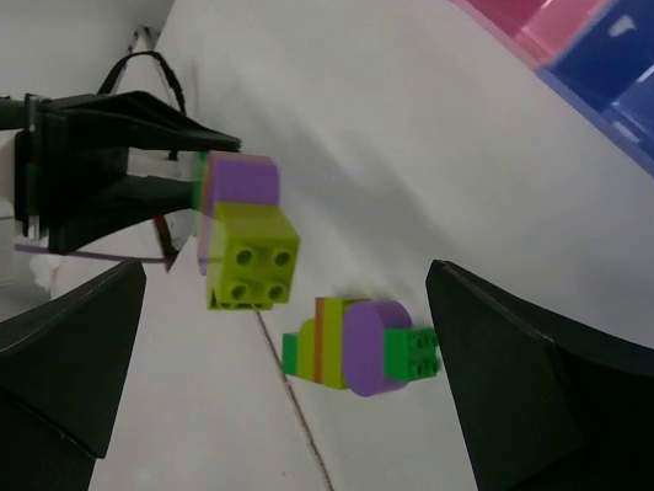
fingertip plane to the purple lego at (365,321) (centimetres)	7.3
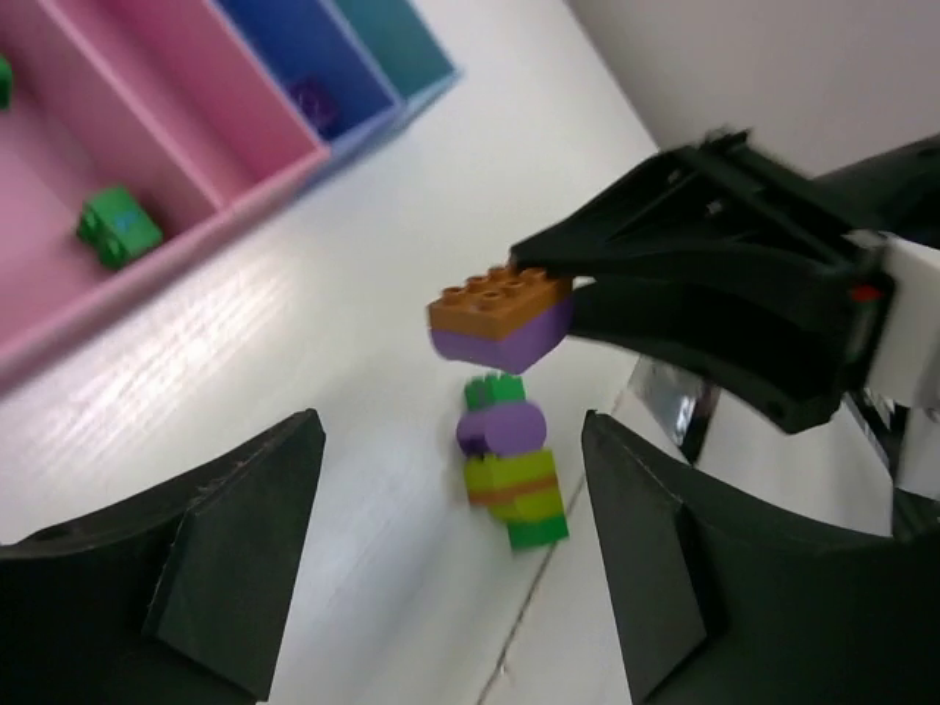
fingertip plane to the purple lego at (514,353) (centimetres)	5.4
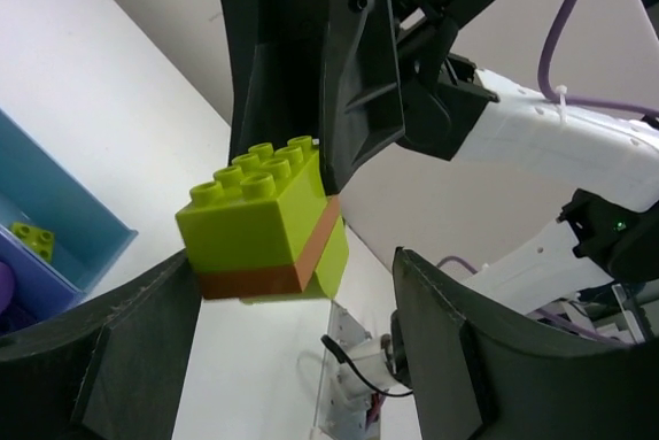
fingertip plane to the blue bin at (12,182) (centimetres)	16.2
